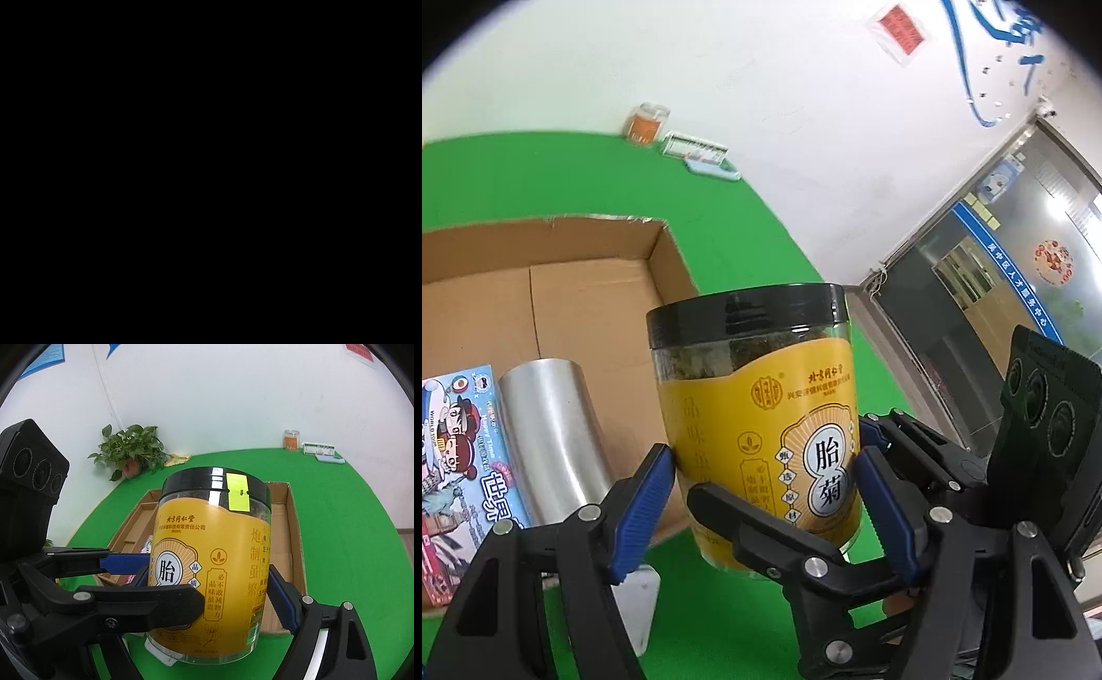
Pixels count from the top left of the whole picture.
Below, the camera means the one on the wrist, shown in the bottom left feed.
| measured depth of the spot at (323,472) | 56.7 centimeters |
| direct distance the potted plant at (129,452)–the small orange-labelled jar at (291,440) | 94.8 centimeters |
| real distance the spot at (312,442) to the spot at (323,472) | 26.9 centimeters |
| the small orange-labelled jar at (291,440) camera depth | 69.6 centimeters |
